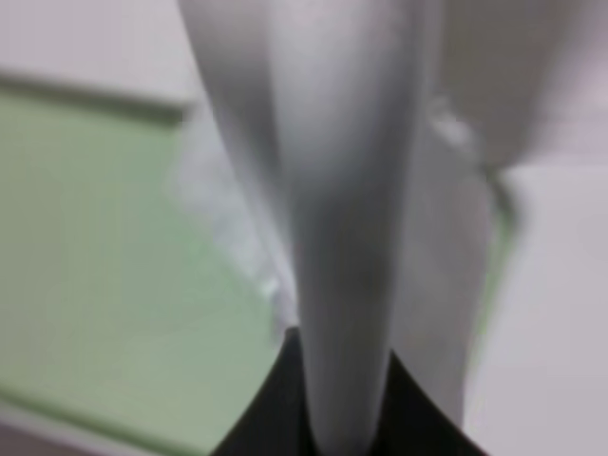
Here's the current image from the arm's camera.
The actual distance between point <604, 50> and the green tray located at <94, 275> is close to 32.8 centimetres.
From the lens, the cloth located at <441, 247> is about 27.8 centimetres away.
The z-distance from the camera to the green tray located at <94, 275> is 39.6 centimetres.
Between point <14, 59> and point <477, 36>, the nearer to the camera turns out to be point <477, 36>.
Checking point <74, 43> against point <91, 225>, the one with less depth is point <74, 43>.
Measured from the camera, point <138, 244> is 36.0 centimetres away.
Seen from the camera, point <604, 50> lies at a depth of 20.4 centimetres.
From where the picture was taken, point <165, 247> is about 35.2 centimetres away.
